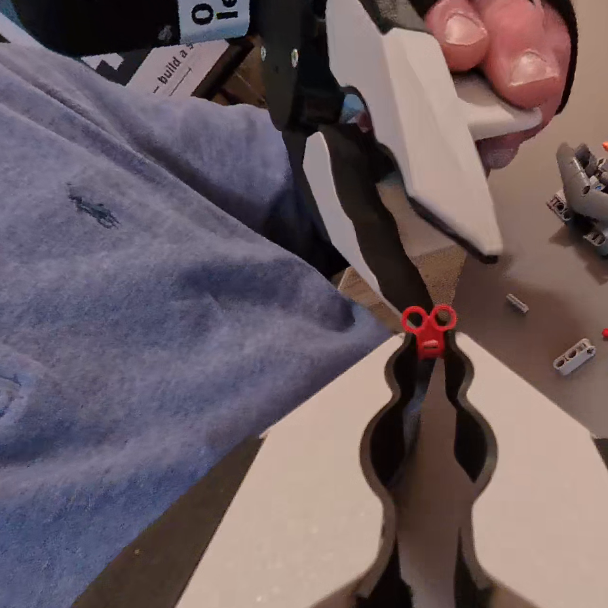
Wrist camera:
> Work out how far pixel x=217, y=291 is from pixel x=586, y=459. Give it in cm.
Approximately 28.0 cm.
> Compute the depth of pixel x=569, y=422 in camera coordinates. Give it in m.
It's 0.086 m away.
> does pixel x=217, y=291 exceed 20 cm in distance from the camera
yep
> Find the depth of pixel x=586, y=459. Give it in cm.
The camera is 7.8 cm from pixel x=586, y=459.
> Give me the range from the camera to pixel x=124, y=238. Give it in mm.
Somewhere near 335 mm.
